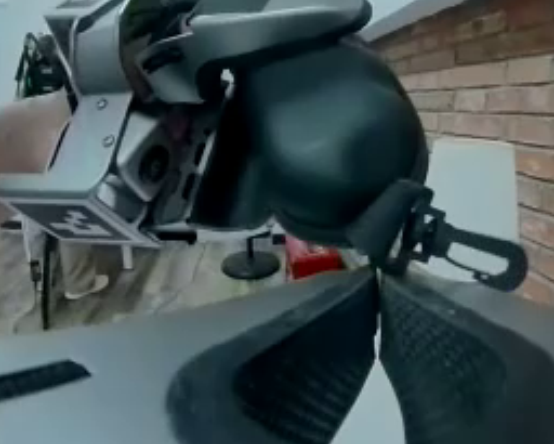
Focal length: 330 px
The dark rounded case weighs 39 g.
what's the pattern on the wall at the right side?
reddish-brown bricks with mortar lines
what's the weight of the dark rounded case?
39 g
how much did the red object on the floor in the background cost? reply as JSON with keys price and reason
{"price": null, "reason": "can't tell the price from a photo"}
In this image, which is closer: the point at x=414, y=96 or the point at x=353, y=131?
point at x=353, y=131
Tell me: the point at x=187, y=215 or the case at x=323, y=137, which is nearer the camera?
case at x=323, y=137
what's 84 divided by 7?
12
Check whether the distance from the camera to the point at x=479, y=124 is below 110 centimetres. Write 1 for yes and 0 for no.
1
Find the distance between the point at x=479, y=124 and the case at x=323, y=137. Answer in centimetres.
64.5
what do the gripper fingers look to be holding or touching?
a dark rounded case, near its clip
